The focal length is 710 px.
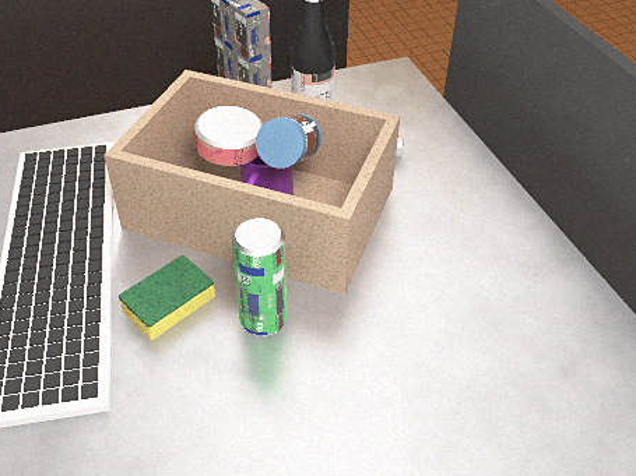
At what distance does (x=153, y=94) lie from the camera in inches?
55.69

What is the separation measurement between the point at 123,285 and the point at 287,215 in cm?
21.9

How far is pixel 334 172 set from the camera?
3.151ft

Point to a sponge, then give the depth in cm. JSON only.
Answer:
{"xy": [167, 296], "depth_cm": 78.6}

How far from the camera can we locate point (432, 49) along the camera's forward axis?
2.526m

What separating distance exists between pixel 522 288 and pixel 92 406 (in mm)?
491

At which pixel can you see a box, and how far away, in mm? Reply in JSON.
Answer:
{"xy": [241, 36], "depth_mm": 968}

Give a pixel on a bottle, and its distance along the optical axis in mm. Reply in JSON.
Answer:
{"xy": [313, 46], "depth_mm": 927}

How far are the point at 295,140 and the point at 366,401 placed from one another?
29.0 cm

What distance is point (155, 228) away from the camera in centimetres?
87.3

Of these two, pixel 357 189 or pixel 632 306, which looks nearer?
pixel 357 189

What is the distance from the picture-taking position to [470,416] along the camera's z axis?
28.40 inches

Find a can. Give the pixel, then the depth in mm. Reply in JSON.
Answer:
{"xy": [260, 275], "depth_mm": 712}

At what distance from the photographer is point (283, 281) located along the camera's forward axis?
0.741 meters

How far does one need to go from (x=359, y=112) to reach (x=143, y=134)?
10.59 inches

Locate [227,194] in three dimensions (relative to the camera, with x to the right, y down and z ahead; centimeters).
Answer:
(-10.1, -4.9, 78.6)

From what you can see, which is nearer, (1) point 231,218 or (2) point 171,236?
(1) point 231,218

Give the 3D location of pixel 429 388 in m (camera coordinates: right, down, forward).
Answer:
(0.114, 0.154, 0.743)

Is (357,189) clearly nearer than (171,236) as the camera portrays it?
Yes

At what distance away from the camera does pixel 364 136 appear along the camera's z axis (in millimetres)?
901

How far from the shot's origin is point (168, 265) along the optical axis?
32.23 inches
